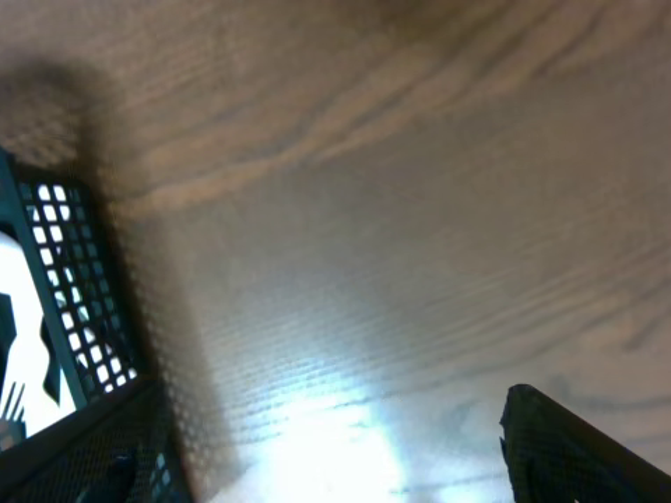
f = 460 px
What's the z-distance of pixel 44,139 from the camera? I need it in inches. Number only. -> 12.2
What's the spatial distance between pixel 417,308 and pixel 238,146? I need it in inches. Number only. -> 6.2
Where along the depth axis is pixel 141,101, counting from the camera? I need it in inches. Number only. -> 11.8
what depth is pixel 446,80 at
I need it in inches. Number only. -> 11.0
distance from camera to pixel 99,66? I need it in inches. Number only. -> 11.8
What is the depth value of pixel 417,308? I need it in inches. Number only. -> 11.7
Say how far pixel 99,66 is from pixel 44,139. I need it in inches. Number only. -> 2.6
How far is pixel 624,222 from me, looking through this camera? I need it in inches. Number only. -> 10.9
